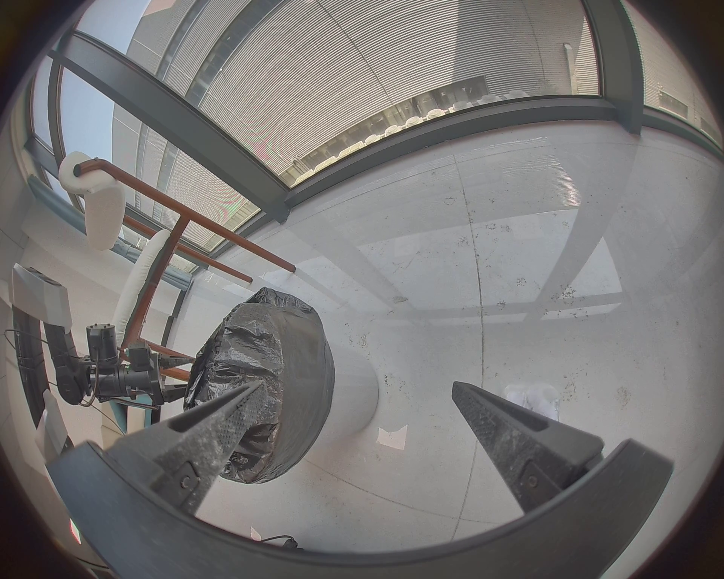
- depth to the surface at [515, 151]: 35.2 centimetres
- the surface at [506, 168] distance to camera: 35.4 centimetres
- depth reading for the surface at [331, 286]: 52.6 centimetres
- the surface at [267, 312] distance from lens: 19.7 centimetres
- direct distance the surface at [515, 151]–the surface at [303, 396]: 67.5 centimetres
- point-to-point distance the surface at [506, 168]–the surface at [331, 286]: 54.6 centimetres
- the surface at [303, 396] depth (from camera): 17.0 centimetres
